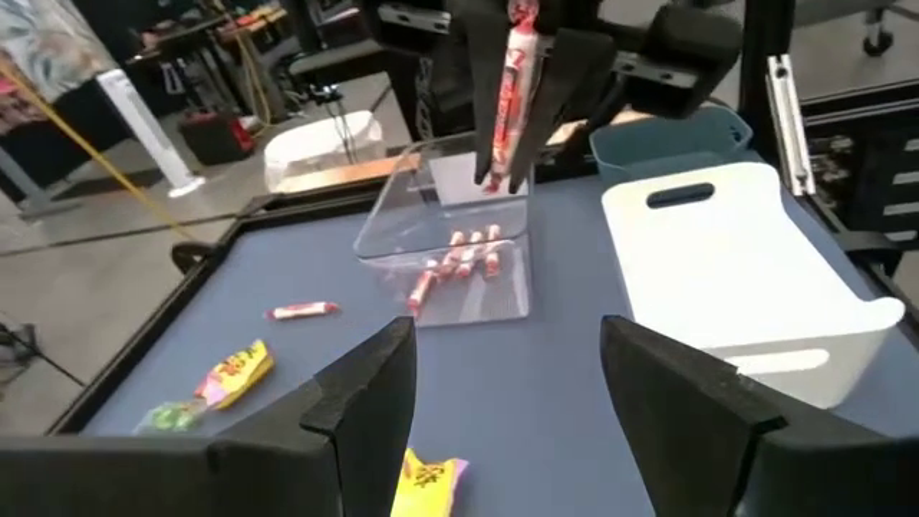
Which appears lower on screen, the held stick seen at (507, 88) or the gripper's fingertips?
the gripper's fingertips
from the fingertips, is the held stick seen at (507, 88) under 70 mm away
no
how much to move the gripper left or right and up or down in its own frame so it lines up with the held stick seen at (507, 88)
9 mm right, then 58 mm up
